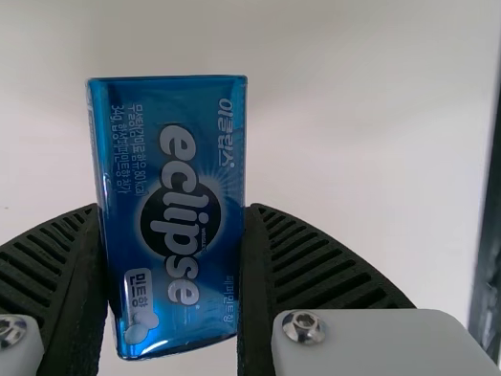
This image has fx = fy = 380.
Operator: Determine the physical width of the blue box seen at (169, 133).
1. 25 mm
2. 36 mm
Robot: 2.
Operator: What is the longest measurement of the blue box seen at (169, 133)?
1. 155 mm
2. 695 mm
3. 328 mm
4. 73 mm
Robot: 4.
